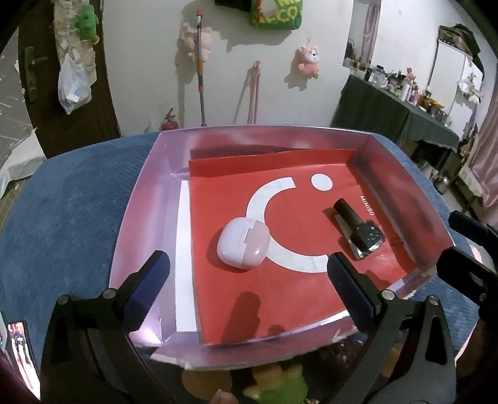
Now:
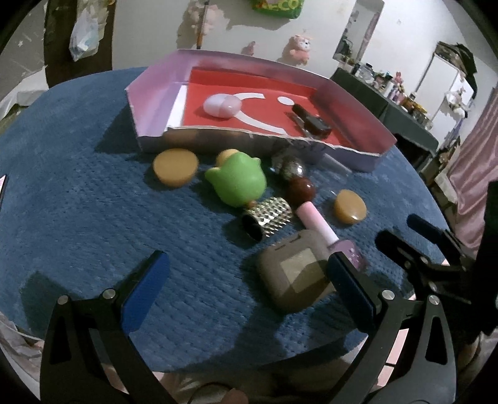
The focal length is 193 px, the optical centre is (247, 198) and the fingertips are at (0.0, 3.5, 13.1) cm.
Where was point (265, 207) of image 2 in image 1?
out of view
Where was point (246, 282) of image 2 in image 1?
out of view
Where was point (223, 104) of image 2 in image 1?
[246, 252]
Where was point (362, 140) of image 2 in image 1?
[419, 237]
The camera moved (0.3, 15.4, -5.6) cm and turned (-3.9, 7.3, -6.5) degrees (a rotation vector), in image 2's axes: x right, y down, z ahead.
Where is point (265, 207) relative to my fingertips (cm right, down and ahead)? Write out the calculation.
Same point in image 1: out of view, so can't triangulate
Depth by eye: about 13.5 cm
Right of the camera = (x - centre x) * depth / focal length = (265 - 247) * 13.5 / 193 = 1.3 cm
Down from the camera = (y - centre y) * depth / focal length = (207 - 198) * 13.5 / 193 = 0.6 cm
Offset = (right, down, depth) - fingertips = (1.3, 0.6, 13.5) - (0.0, 3.5, 13.1) = (1.3, -2.9, 0.4) cm
If I closed now, would that point be between the fingertips? no
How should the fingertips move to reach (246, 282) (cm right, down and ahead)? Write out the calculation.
Same point in image 1: out of view, so can't triangulate
Depth by eye: about 12.1 cm
Right of the camera: about 0.0 cm
Down from the camera: about 5.7 cm
Offset = (right, down, depth) - fingertips = (0.0, 5.7, 12.1) - (0.0, 3.5, 13.1) = (0.0, 2.2, -1.0) cm
If I closed now, would that point be between the fingertips? no
